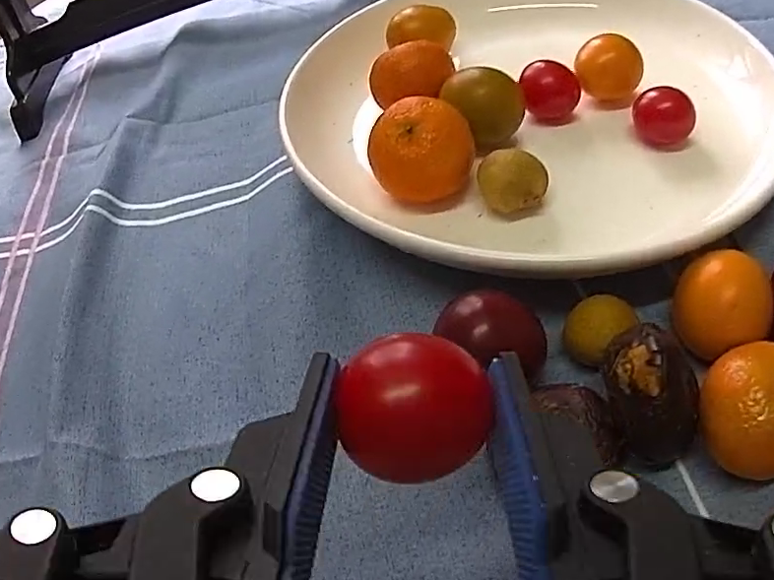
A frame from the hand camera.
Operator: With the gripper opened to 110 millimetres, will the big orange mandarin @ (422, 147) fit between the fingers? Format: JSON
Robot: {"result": true}
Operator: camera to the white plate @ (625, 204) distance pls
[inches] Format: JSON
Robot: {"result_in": 9.8}
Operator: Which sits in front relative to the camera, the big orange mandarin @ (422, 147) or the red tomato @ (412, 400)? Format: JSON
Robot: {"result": "red tomato"}
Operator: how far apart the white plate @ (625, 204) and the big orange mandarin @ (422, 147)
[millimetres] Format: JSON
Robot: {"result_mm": 91}
